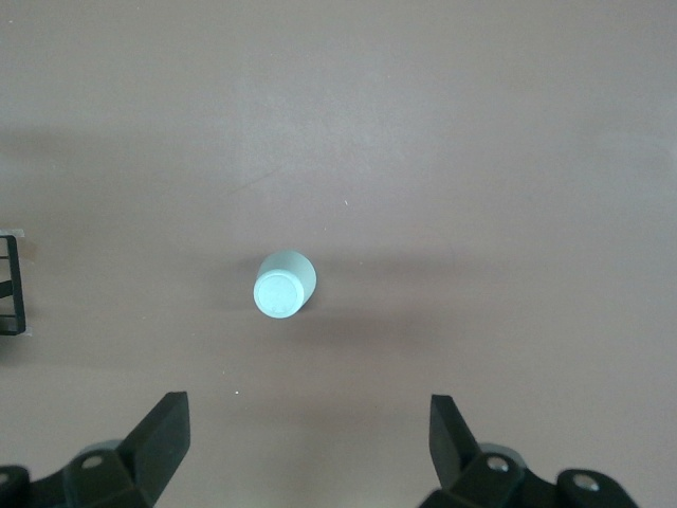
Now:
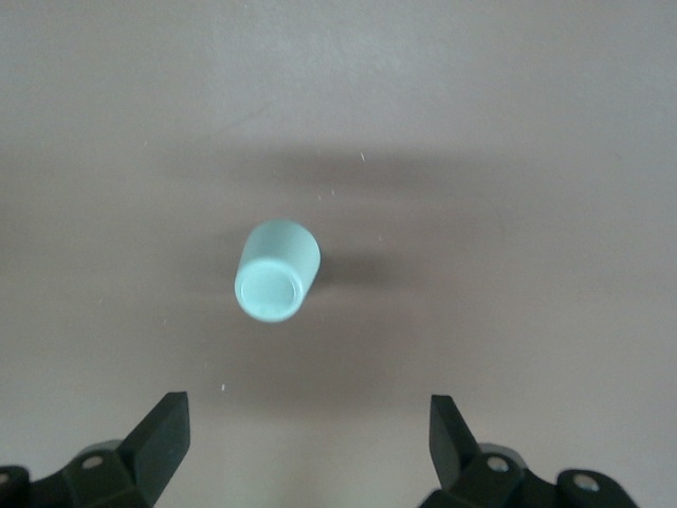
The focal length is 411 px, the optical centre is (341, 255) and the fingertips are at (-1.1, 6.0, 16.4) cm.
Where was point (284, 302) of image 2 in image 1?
[289, 303]
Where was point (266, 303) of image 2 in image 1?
[276, 303]
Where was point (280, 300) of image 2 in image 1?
[287, 301]
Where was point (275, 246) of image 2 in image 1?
[284, 263]
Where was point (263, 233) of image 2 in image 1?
[274, 258]
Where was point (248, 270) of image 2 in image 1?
[263, 278]
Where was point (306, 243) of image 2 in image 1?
[306, 265]
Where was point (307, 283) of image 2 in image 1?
[307, 293]
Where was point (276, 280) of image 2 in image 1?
[284, 285]
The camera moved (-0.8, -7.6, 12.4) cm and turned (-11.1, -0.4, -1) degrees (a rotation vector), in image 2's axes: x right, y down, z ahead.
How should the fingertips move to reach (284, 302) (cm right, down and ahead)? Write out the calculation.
Match in image 1: (289, 303)
Lens distortion: small
Corrected for the turn = (289, 303) rotated by (11.1, 0.4, 1) degrees = (292, 222)
Parallax in y = 222 - 302 = -80 px
Pixels from centre = 222 - 255 = -33 px
Depth = (focal length * move down - pixels from centre * move ahead) / parallax = (411 * (-7.6) - (-33) * 12.4) / (-80) = (-3123.6 - (-409.2)) / (-80) = -2714.4 / (-80) = 33.9 cm
Right of the camera = (x - centre x) * depth / focal length = (284 - 341) * 33.9 / 411 = -4.7 cm
Down from the camera = (y - centre y) * depth / focal length = (302 - 255) * 33.9 / 411 = 3.9 cm
From the fingertips = (right, down, depth) - fingertips = (-4.7, 3.9, 33.9) - (-1.1, 6.0, 16.4) = (-3.6, -2.1, 17.5) cm
Between the fingers? no
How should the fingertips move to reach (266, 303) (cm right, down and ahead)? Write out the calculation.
Match in image 1: (276, 303)
Lens distortion: small
Corrected for the turn = (276, 303) rotated by (11.1, 0.4, 1) degrees = (279, 222)
Parallax in y = 222 - 303 = -81 px
Pixels from centre = 222 - 255 = -33 px
Depth = (focal length * move down - pixels from centre * move ahead) / parallax = (411 * (-7.6) - (-33) * 12.4) / (-81) = (-3123.6 - (-409.2)) / (-81) = -2714.4 / (-81) = 33.5 cm
Right of the camera = (x - centre x) * depth / focal length = (266 - 341) * 33.5 / 411 = -6.1 cm
Down from the camera = (y - centre y) * depth / focal length = (303 - 255) * 33.5 / 411 = 3.9 cm
From the fingertips = (right, down, depth) - fingertips = (-6.1, 3.9, 33.5) - (-1.1, 6.0, 16.4) = (-5.0, -2.1, 17.1) cm
Between the fingers? no
